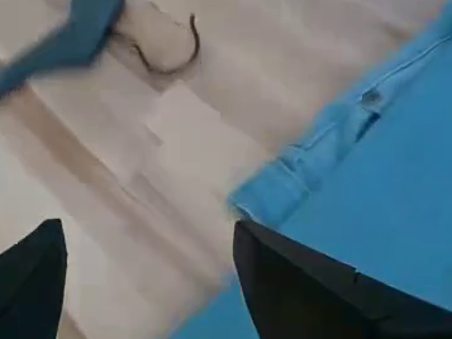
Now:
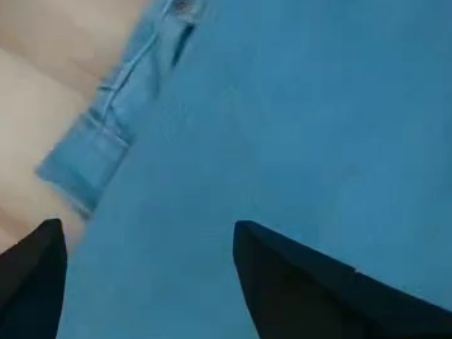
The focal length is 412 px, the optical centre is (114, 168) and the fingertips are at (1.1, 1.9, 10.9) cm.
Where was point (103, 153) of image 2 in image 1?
[287, 192]
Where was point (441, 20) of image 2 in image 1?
out of view
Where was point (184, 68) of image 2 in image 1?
[367, 143]
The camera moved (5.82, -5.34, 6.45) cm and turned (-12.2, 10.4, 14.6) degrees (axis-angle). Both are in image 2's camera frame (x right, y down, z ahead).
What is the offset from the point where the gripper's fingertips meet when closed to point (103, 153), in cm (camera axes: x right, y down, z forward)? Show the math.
In image 1: (287, 192)
Lens distortion: small
Without the rotation = (287, 192) rotated by (12.2, -10.4, -14.6) degrees = (197, 72)
Disparity in x = 197 − 103 = 94 px
Pixels from centre = 197 − 114 = 83 px
Depth = (focal length × move right − pixels from centre × move ahead) ÷ disparity = (412 × 5.82 − 83 × 6.45) ÷ 94 = (2397.84 − 535.35) ÷ 94 = 1862.49 ÷ 94 = 19.8 cm
Right of the camera = (x − centre x) × depth ÷ focal length = (103 − 114) × 19.8 ÷ 412 = -0.5 cm
Down from the camera = (y − centre y) × depth ÷ focal length = (153 − 168) × 19.8 ÷ 412 = -0.7 cm
Offset = (right, down, depth) − fingertips = (-0.5, -0.7, 19.8) − (1.1, 1.9, 10.9) = (-1.6, -2.6, 8.9) cm
Would the fingertips close on that exact spot? no
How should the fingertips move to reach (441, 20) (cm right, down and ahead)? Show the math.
In image 1: out of view, so can't triangulate
Depth ≈ 15.5 cm
Right of the camera ≈ 12.5 cm
Down from the camera ≈ -5.6 cm
Offset = (right, down, depth) − fingertips = (12.5, -5.6, 15.5) − (1.1, 1.9, 10.9) = (11.4, -7.5, 4.6) cm
Would the fingertips close on that exact spot? no
